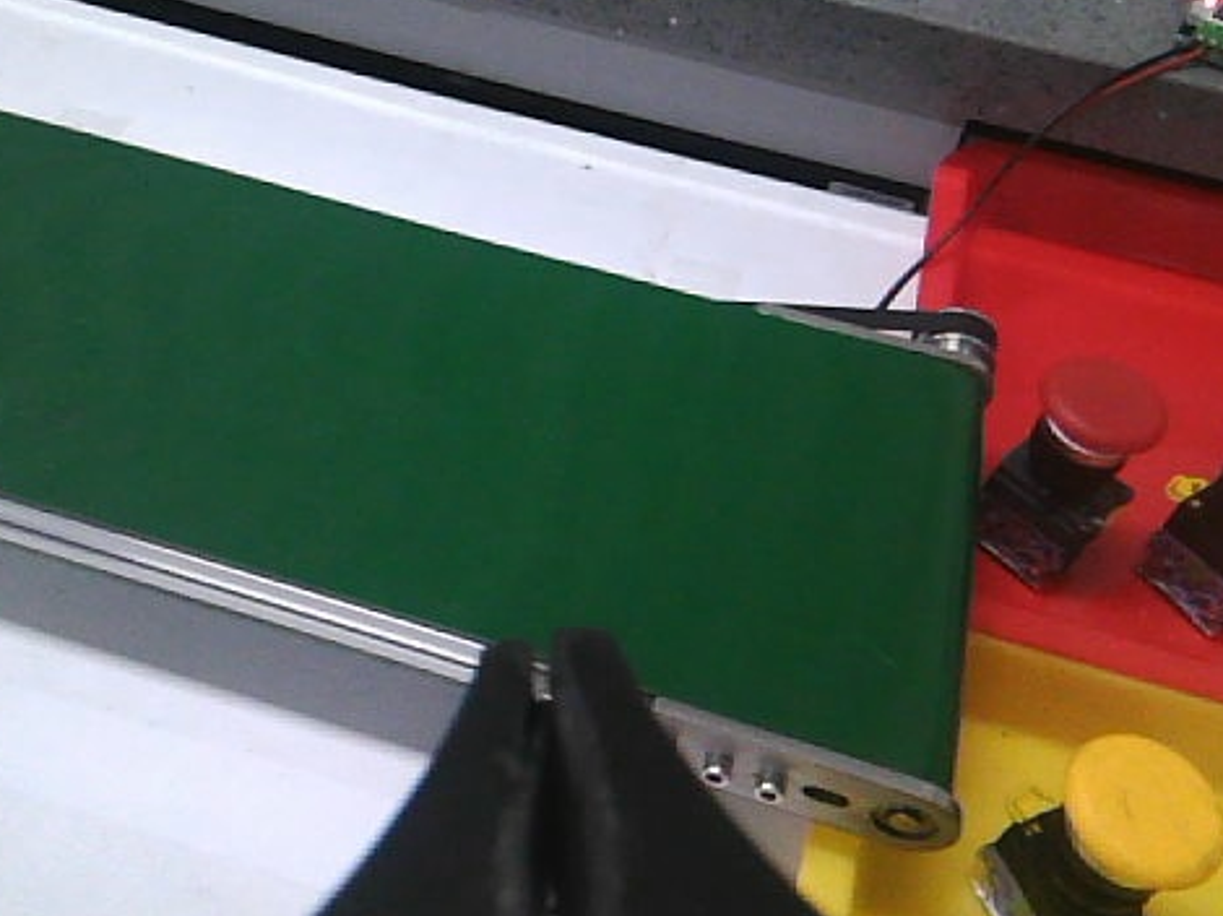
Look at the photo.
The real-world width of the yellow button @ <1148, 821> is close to 1.4 in.
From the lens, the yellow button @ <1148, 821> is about 11.9 in away.
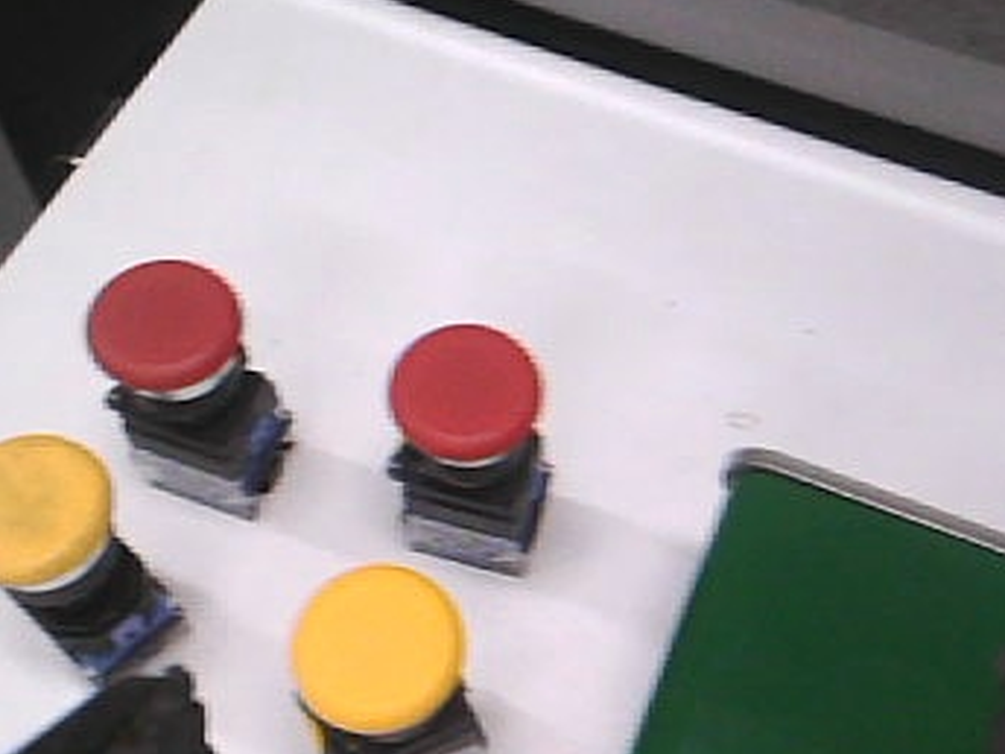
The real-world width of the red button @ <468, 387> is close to 1.4 in.
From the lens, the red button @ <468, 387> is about 13.6 in away.
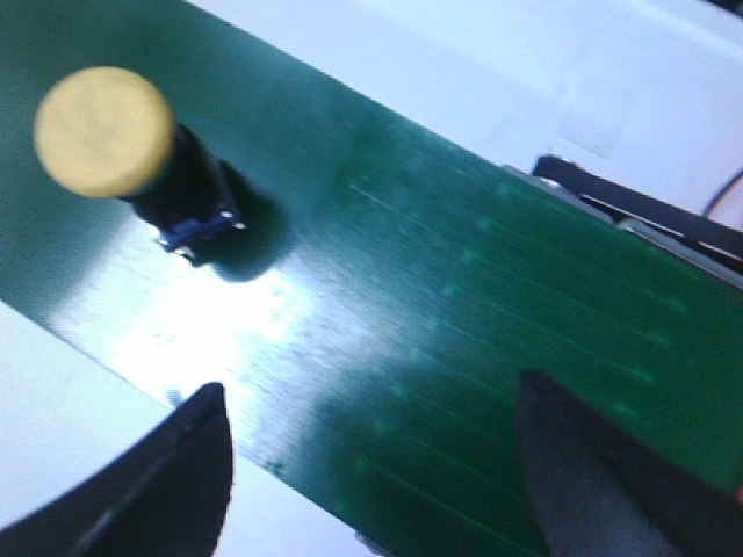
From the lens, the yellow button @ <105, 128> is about 6.1 in away.
